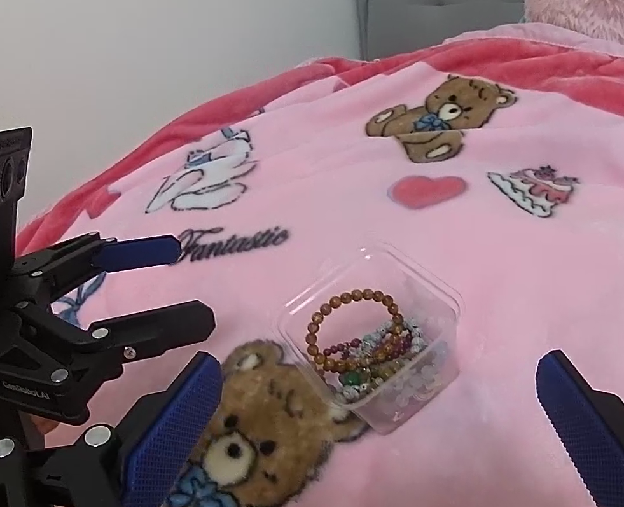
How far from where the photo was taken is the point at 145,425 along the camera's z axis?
7.7 centimetres

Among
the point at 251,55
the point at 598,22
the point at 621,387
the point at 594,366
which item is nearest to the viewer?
the point at 621,387

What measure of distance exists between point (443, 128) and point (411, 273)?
290mm

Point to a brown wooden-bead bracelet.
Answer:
(354, 327)

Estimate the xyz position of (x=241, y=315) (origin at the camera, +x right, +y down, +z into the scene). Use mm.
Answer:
(-67, 57, 359)

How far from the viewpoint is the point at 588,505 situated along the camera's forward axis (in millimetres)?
136

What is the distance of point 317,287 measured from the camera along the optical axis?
350 mm

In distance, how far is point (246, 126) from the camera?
71.1 cm

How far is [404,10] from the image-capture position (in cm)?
91.2

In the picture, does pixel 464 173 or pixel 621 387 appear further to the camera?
pixel 464 173

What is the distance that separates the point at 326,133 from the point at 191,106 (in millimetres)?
520

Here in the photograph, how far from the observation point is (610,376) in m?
0.184

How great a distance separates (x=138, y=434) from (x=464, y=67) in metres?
0.645

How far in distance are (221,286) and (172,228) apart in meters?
0.155

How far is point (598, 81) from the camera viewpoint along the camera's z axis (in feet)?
1.325

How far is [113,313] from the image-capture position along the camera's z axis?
418 millimetres

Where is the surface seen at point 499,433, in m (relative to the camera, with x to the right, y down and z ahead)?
(0.107, 0.109, 0.195)

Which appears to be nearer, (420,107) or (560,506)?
(560,506)
